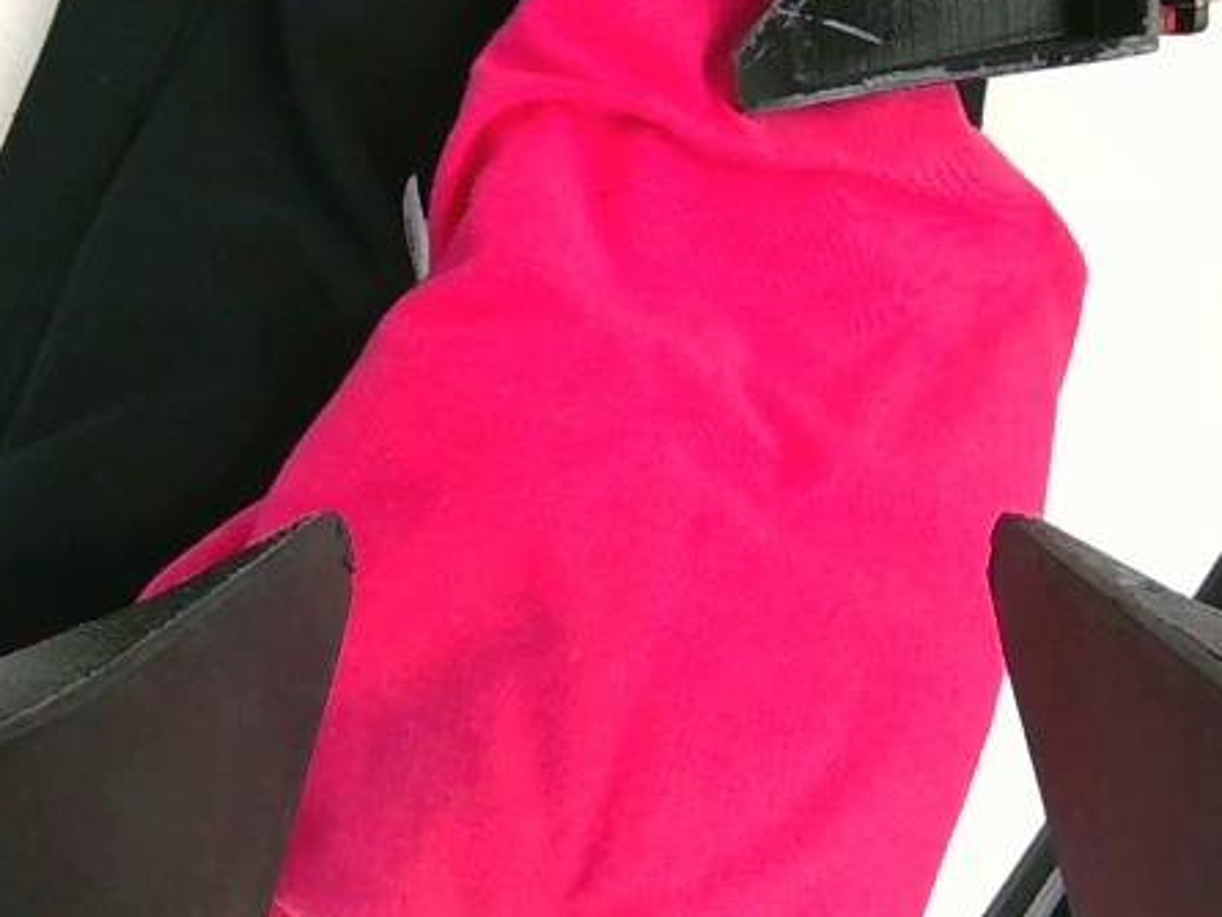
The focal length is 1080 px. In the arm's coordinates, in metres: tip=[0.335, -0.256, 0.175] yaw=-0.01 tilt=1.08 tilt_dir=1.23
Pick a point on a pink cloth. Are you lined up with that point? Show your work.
Pink cloth: pixel (682, 451)
Spot straight below the gripper: (548, 535)
Gap right in the picture ≈ 0.028 m
Gap up in the picture ≈ 0.015 m
Picture right, in the arm's axes = (cos(yaw), sin(yaw)) = (cos(-0.01), sin(-0.01)) = (1.000, -0.010)
Picture up, in the arm's axes = (-sin(yaw), cos(yaw)) = (0.010, 1.000)
Move = gap right * picture right + gap up * picture up = 0.028 * (1.000, -0.010) + 0.015 * (0.010, 1.000) = (0.028, 0.015) m
Goal = tip + move = (0.335, -0.256) + (0.028, 0.015) = (0.363, -0.241) m
Distance to move = sqrt(0.028^2 + 0.015^2) = 0.032 m
Lined up (within 0.02 m)? 0.032 >= 0.02, so no
